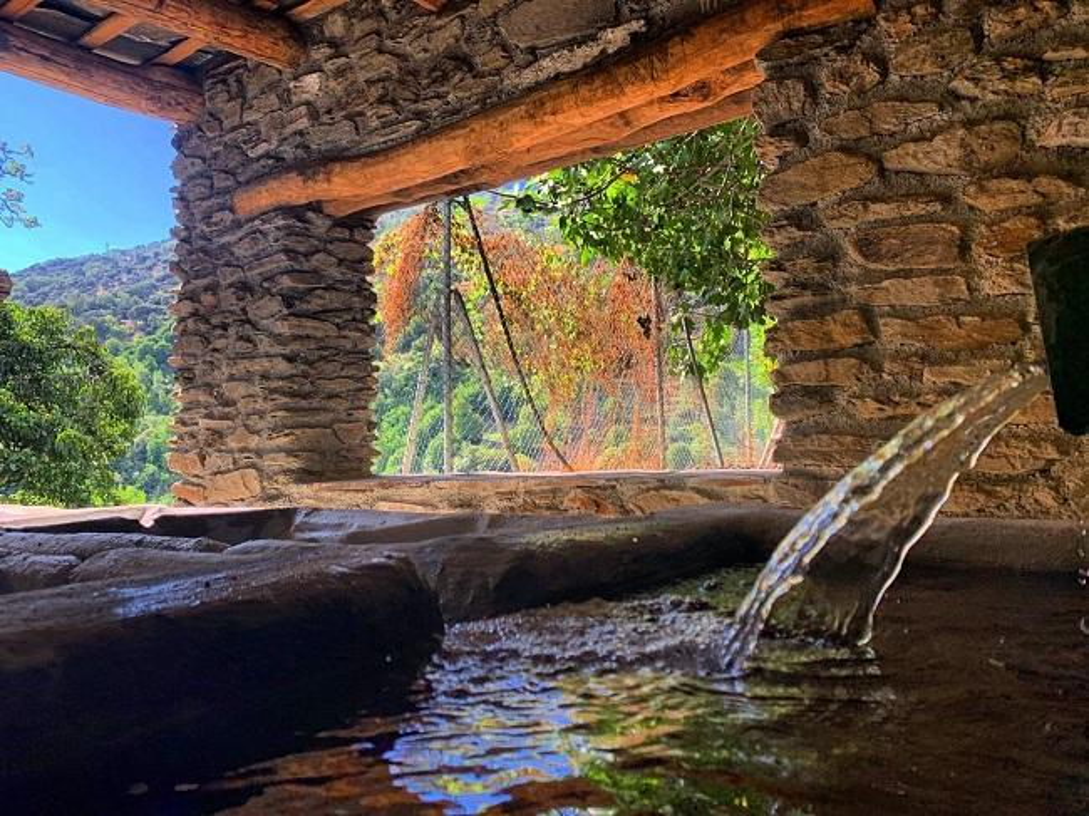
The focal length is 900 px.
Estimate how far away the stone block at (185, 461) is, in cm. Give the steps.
Endpoints: (167, 463), (203, 465)
True size ≈ 20.0 cm
Size in the image = √((203 − 167)² + (465 − 463)²) = 36 px
Distance = focal length × true size ÷ size in the image = 900 × 20.0 ÷ 36 = 500.0 cm
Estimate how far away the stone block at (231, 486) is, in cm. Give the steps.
Endpoints: (205, 493), (261, 482)
True size ≈ 29.5 cm
Size in the image = √((261 − 205)² + (493 − 482)²) = 57 px
Distance = focal length × true size ÷ size in the image = 900 × 29.5 ÷ 57 = 465.8 cm
